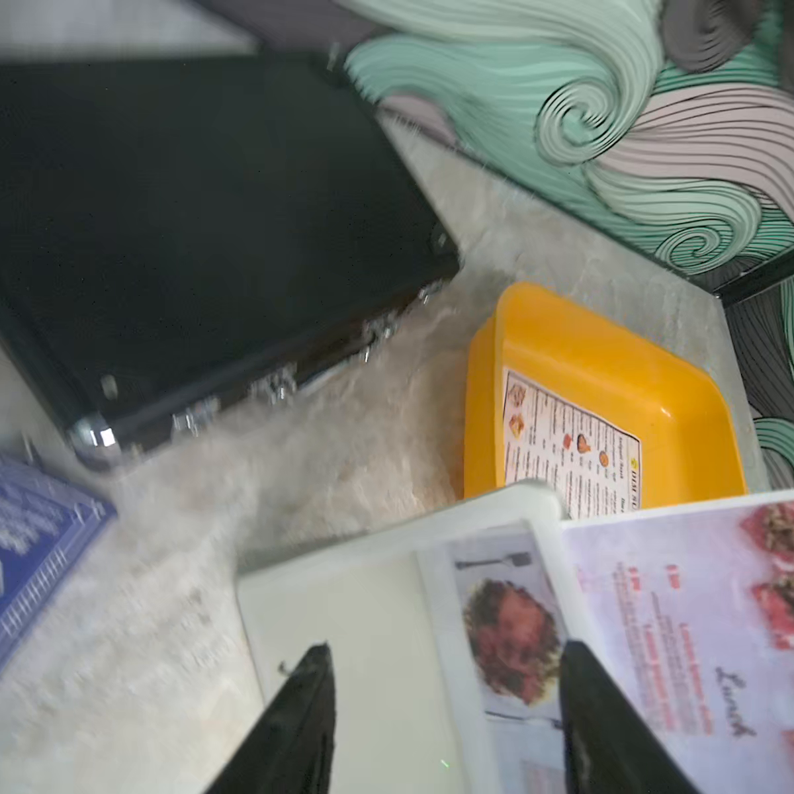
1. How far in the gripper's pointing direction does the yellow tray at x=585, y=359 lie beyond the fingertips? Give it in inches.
15.9 inches
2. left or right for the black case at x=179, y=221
left
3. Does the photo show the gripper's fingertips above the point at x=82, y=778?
yes
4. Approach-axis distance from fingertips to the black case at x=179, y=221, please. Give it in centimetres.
22.3 centimetres
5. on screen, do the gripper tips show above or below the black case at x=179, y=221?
below
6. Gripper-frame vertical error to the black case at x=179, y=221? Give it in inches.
2.3 inches up
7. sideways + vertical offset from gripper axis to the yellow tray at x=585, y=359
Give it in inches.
6.1 inches to the right / 3.7 inches down
